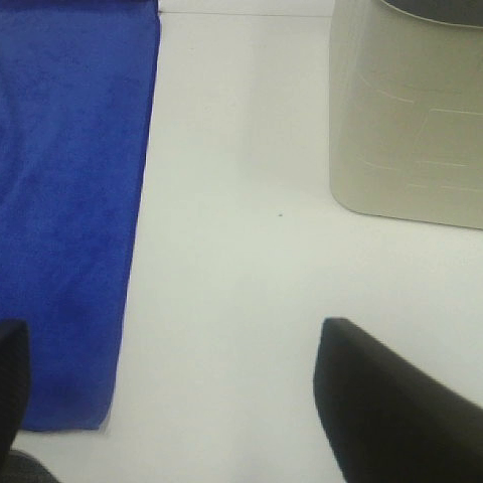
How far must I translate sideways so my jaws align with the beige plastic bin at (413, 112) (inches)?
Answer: right 6.9
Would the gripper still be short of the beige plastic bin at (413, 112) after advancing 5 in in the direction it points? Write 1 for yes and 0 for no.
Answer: 1
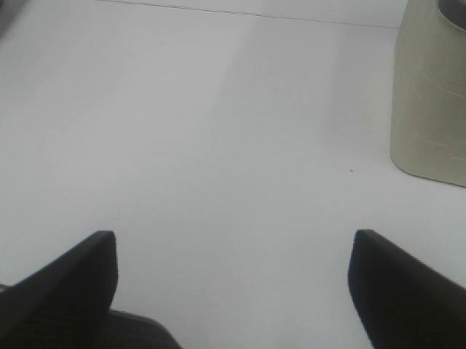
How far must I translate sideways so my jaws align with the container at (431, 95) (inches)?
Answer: right 7.9
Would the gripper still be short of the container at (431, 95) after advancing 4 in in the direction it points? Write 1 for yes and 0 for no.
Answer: 1
